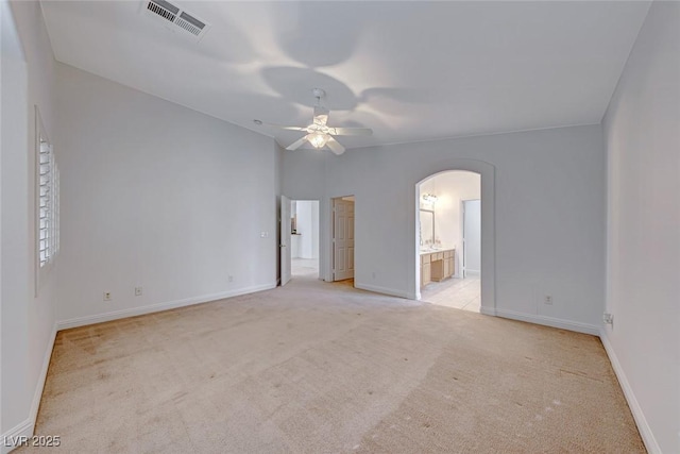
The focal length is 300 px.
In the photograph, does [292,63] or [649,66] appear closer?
[649,66]

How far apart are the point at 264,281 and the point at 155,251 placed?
78.7 inches

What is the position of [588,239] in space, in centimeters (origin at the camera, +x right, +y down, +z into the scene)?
(308, 16, 368)

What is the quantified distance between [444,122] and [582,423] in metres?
3.52

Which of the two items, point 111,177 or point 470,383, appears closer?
point 470,383

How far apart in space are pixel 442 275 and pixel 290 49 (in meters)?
5.73

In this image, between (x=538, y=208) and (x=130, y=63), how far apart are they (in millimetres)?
5205

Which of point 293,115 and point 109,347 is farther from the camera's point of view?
point 293,115

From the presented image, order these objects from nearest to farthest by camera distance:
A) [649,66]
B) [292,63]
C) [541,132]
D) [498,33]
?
[649,66], [498,33], [292,63], [541,132]

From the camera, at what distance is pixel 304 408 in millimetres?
2062

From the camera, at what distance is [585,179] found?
3.67m

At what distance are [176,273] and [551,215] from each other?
5294 mm

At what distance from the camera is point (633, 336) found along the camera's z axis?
7.06ft

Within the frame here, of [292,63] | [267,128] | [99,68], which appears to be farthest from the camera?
[267,128]

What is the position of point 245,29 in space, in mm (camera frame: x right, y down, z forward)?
(-751, -1577, 2363)

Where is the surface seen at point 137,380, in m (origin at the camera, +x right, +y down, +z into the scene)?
(-1.65, 1.25, 2.42)

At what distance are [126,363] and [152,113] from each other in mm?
3174

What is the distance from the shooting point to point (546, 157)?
395 centimetres

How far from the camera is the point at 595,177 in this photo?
3.61 meters

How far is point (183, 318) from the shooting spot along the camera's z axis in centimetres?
392

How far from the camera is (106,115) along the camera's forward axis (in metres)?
3.67

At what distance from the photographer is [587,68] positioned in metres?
2.61

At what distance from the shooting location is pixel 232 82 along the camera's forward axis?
333 centimetres
